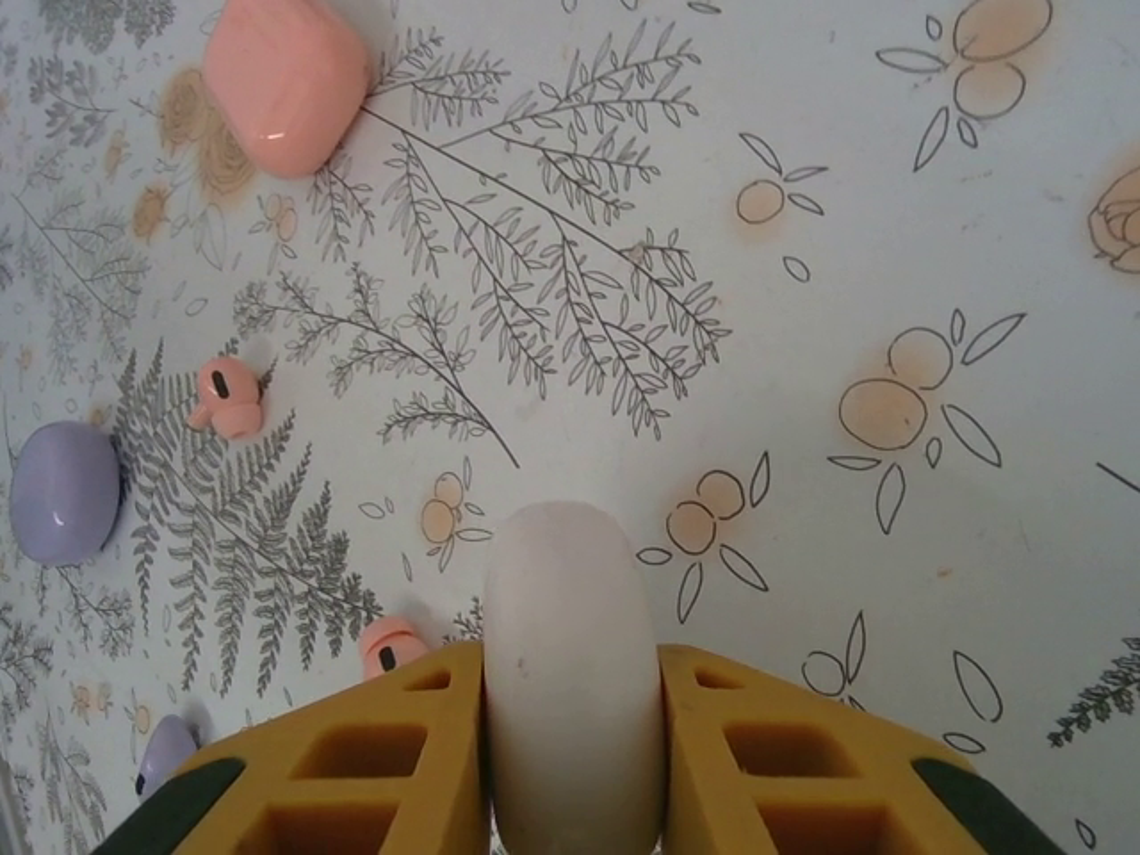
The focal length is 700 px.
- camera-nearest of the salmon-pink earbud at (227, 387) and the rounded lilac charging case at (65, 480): The salmon-pink earbud
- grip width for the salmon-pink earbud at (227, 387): 1.6 cm
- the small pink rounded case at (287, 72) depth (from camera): 17.6 cm
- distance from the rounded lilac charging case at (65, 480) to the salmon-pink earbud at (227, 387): 8.7 cm
